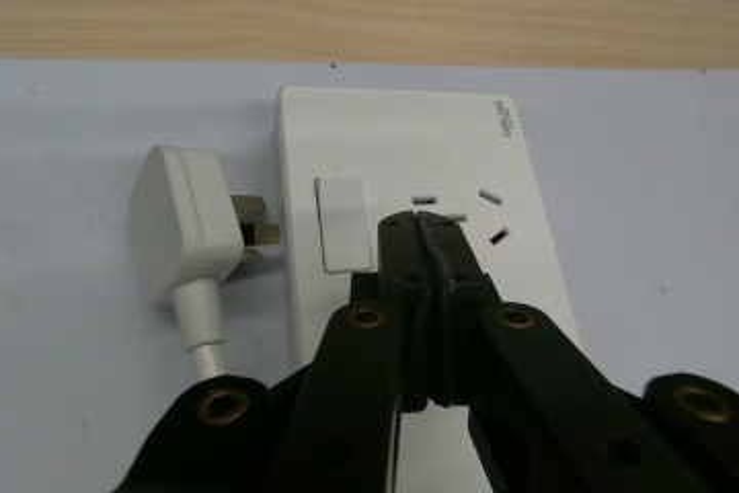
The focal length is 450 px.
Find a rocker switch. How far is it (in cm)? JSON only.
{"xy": [343, 222], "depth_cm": 13.1}
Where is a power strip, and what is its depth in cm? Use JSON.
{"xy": [413, 144], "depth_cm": 14.7}
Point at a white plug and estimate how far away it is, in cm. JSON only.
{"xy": [183, 220], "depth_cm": 10.7}
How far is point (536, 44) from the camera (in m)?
0.248
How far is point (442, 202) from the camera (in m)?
0.142
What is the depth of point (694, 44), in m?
0.288
